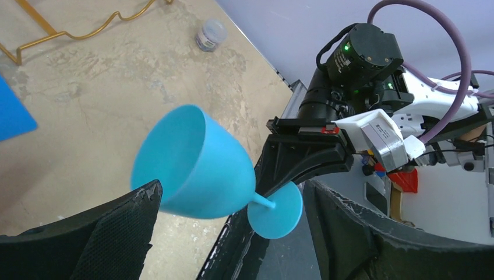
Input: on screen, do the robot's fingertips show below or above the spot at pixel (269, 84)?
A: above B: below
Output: B
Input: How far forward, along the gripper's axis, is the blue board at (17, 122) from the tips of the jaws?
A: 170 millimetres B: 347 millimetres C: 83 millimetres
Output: A
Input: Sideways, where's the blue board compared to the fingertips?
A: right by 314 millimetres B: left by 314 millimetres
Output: B
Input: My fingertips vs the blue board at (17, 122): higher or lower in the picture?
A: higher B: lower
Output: B
